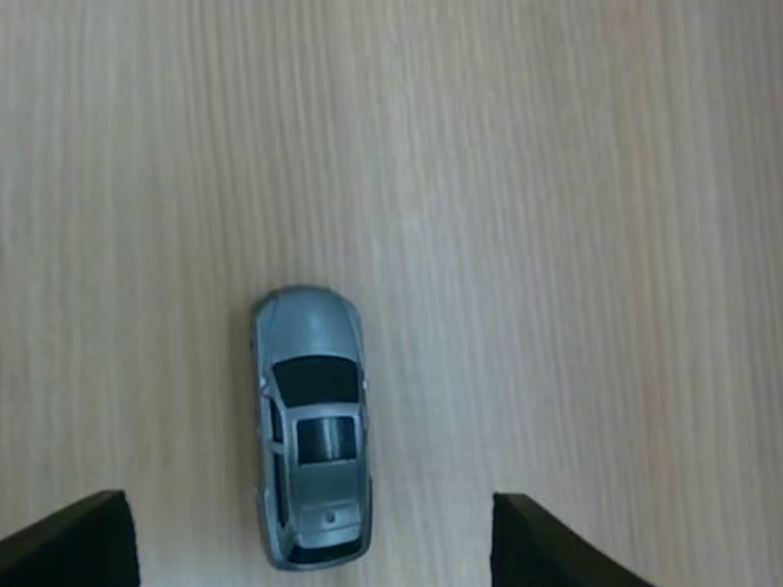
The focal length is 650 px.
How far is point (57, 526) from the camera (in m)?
0.096
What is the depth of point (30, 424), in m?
0.149
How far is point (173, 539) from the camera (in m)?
0.158
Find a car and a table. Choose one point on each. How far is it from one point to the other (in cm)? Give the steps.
Car: at (311, 429), depth ≈ 14.8 cm
Table: at (597, 185), depth ≈ 19.9 cm
Offset across the image ≈ 10.7 cm
Depth offset = 19.9 − 14.8 = 5.1 cm
Distance = √(offset across the image² + depth offset²) = √(10.7² + 5.1²) = 11.9 cm
